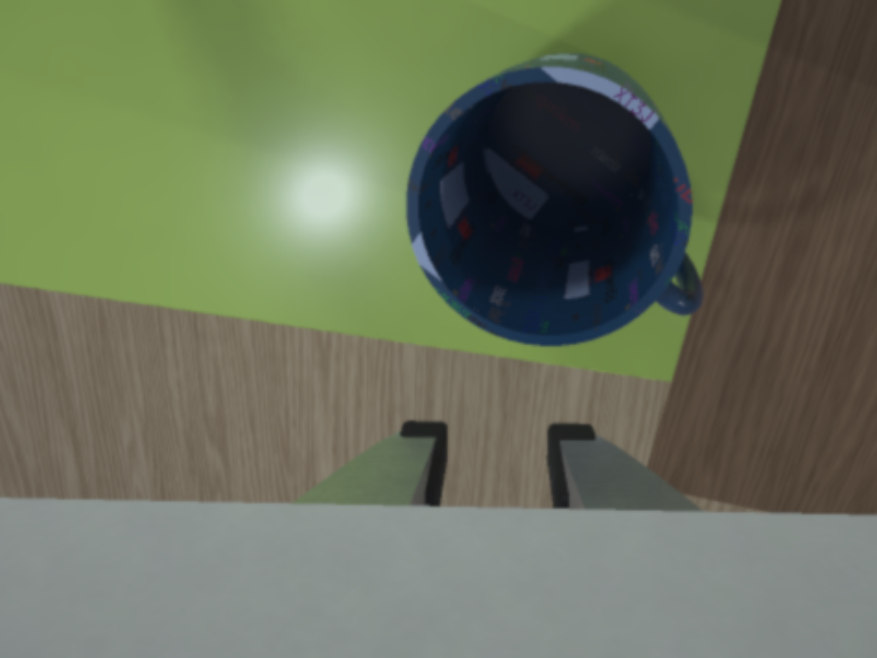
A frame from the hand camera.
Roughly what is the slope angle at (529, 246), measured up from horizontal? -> 87 deg.
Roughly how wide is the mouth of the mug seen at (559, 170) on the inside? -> 9.1 centimeters.
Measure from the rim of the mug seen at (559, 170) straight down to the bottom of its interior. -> 12.1 centimeters.
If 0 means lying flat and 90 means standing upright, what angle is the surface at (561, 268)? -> 87 deg.
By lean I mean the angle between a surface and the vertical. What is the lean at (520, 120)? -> 90 deg.
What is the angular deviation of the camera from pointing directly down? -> 28 deg.
